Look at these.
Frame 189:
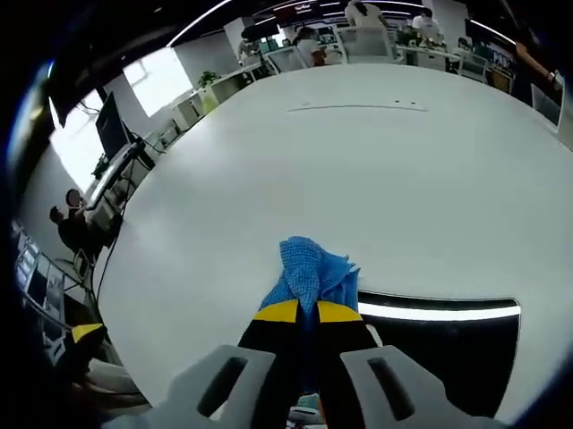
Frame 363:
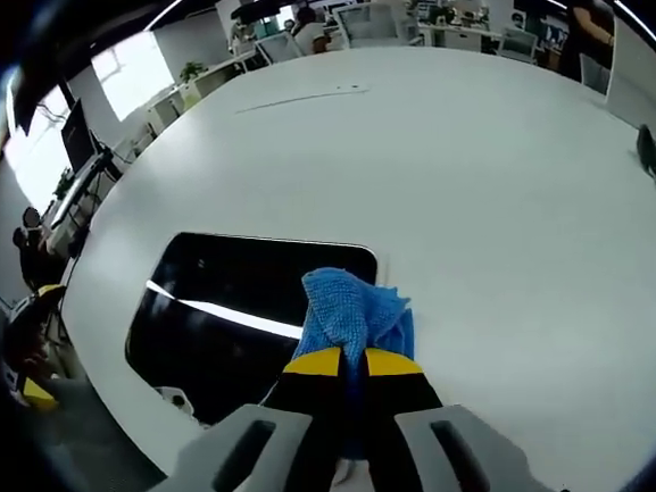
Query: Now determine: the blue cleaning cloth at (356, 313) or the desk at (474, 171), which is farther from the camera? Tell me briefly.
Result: It's the desk.
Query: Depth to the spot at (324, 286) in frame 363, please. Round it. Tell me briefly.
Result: 12 cm or so.
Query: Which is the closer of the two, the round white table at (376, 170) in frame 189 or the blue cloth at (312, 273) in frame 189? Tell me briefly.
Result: The blue cloth is nearer the lens.
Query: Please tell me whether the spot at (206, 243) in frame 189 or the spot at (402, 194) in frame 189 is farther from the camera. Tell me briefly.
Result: The spot at (206, 243) in frame 189, by depth.
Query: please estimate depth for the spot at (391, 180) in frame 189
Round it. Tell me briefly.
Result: Looks like 19 cm.
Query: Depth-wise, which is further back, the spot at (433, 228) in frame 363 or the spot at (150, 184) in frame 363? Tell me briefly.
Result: The spot at (150, 184) in frame 363 is farther.
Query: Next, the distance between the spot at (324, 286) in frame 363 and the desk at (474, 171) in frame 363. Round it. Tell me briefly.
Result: Best guess: 19 cm.
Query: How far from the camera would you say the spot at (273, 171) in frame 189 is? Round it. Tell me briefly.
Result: Estimated at 25 cm.
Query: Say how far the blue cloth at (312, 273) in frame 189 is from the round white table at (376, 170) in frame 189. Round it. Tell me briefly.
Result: Straight line: 15 cm.
